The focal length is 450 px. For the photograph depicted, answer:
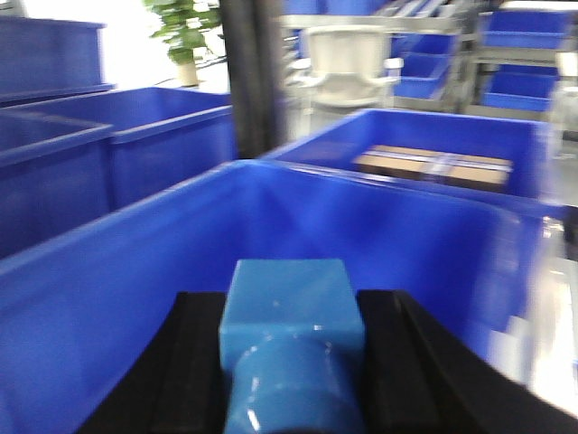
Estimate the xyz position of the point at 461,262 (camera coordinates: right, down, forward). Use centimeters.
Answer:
(18.4, 6.3, 47.2)

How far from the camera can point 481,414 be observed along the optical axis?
0.07 meters

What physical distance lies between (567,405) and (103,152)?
62.3cm

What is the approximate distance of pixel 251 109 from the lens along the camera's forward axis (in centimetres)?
70.0

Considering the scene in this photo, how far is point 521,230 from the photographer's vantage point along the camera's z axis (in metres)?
0.43

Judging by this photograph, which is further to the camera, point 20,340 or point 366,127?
point 366,127

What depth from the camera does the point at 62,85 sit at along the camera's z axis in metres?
1.17

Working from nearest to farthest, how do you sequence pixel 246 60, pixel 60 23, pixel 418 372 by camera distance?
pixel 418 372
pixel 246 60
pixel 60 23

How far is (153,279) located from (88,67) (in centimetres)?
100.6

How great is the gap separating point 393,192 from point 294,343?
0.41 m

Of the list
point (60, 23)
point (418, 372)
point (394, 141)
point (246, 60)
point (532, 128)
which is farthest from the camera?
point (60, 23)

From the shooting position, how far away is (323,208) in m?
0.53

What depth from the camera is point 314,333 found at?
0.09 metres

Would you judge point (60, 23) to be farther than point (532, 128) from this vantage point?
Yes

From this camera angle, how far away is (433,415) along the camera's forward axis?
75 millimetres

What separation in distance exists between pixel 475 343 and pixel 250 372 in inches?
11.46

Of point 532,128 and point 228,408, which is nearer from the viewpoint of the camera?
point 228,408

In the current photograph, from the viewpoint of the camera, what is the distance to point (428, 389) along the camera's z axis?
8.2 centimetres

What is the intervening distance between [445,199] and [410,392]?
1.352ft

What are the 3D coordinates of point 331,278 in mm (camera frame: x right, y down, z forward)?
(11, 19, 108)

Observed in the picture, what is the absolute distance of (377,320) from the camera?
0.10 metres

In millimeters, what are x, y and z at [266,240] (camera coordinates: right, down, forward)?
(-27, 49, 586)

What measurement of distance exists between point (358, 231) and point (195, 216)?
0.19 metres
